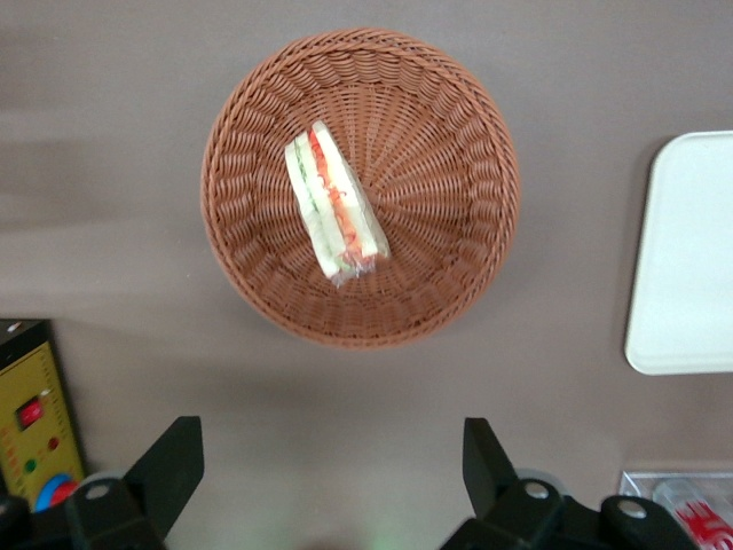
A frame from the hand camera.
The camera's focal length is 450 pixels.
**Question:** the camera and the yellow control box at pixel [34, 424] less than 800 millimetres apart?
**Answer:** yes

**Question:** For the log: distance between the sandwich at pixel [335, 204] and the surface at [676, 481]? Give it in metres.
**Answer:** about 0.557 metres

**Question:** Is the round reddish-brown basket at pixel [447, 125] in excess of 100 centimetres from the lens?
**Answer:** no

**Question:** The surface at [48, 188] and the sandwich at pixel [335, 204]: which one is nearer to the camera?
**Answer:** the sandwich at pixel [335, 204]

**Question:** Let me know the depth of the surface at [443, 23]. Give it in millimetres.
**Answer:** about 408 millimetres

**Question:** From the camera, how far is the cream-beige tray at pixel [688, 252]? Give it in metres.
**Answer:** about 0.473 metres

